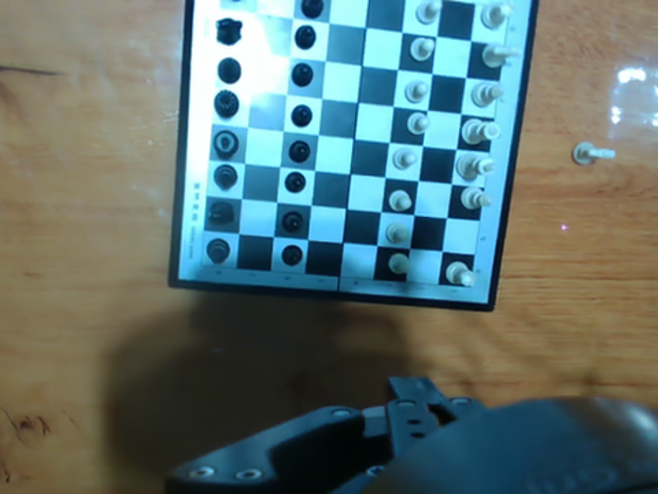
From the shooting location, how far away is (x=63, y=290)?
0.397 metres

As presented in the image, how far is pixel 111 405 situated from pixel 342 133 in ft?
0.778

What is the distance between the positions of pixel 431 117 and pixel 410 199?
54 mm

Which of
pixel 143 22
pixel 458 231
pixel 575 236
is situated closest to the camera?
pixel 143 22

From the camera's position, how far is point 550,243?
1.462 ft

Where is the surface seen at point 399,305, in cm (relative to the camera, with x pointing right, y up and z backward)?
(4.8, -3.9, -42.2)

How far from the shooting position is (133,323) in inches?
16.04

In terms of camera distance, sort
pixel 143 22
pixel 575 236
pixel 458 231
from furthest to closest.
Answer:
pixel 575 236
pixel 458 231
pixel 143 22

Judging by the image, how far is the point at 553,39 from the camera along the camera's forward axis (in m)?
0.424

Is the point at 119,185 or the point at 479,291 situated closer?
the point at 119,185

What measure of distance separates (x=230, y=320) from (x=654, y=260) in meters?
0.307

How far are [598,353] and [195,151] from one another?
32.3cm

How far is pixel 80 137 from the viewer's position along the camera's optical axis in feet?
1.264

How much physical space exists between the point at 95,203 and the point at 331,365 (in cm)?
19.2

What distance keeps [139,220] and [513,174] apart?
249 millimetres

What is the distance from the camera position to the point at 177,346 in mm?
414

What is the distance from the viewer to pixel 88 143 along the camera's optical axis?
1.268ft

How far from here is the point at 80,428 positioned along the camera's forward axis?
0.412 m

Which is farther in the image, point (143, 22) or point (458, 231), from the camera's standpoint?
point (458, 231)

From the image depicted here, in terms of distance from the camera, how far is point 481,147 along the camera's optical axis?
0.412 metres

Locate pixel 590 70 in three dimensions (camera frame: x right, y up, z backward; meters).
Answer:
(0.177, 0.120, -0.431)

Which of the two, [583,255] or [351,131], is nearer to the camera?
[351,131]

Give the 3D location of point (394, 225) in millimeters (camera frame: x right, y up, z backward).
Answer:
(43, 14, -410)
